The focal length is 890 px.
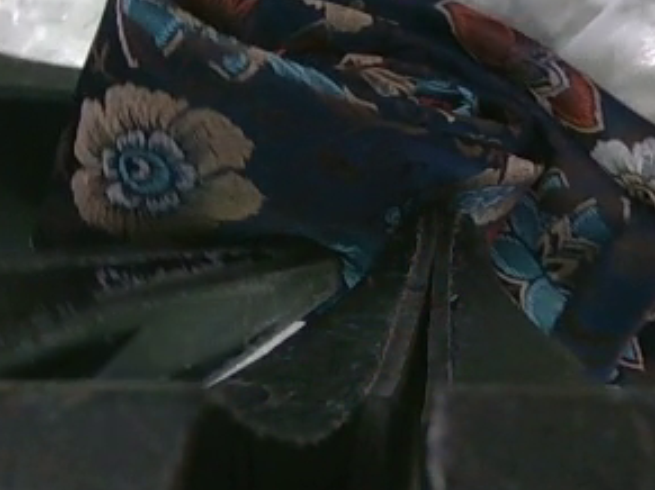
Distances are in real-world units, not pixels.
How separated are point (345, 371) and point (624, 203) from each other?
8.0 centimetres

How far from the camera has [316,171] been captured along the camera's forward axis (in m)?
0.121

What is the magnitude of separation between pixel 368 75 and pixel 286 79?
2.0 centimetres

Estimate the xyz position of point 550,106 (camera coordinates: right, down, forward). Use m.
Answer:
(0.039, -0.024, 0.149)

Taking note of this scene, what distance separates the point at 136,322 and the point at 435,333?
0.136 feet

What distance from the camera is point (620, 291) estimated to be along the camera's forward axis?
14.5 cm

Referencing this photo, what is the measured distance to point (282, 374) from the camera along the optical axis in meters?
0.085

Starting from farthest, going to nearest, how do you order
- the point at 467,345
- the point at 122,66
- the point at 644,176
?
the point at 644,176 → the point at 122,66 → the point at 467,345

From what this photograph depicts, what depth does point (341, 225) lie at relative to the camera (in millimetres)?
127

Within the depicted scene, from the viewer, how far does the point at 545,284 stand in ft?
0.492

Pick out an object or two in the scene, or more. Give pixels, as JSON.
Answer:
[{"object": "tie", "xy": [363, 122]}]

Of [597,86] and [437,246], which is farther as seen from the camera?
[597,86]

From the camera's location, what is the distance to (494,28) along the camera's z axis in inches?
5.87

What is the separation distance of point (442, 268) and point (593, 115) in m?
0.049

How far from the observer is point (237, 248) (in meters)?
0.129

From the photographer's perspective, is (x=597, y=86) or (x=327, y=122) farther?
(x=597, y=86)

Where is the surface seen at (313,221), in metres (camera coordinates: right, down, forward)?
(-0.002, -0.003, 0.125)

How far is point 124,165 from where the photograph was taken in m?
0.119
